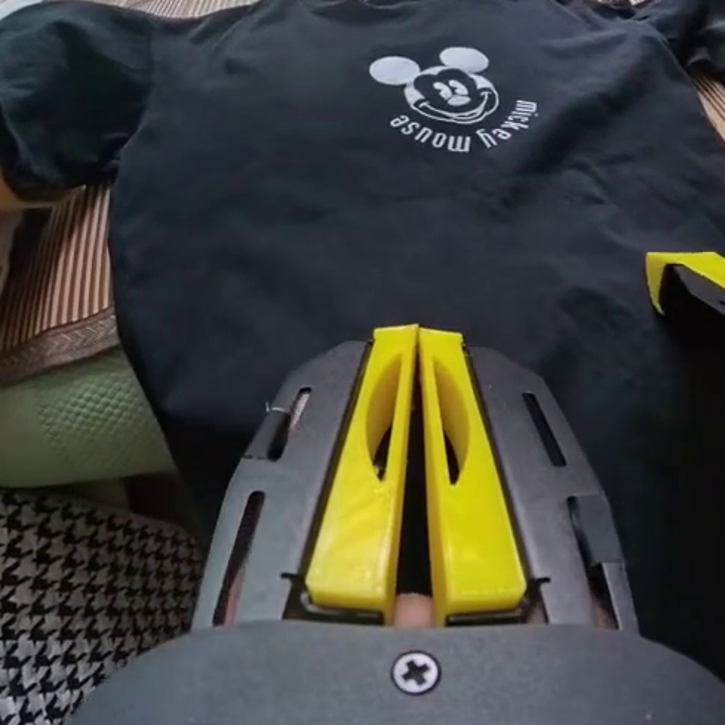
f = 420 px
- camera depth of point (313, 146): 0.353m
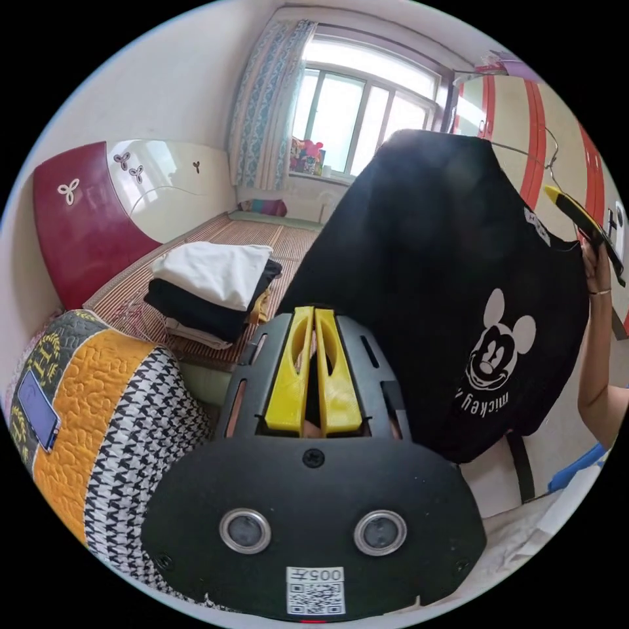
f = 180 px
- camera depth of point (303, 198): 1.856m
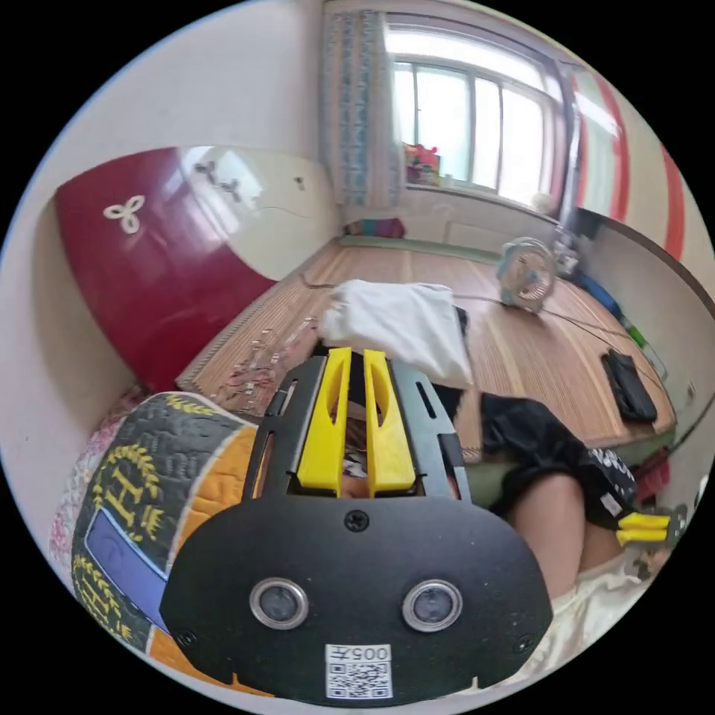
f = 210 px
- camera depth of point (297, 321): 0.799m
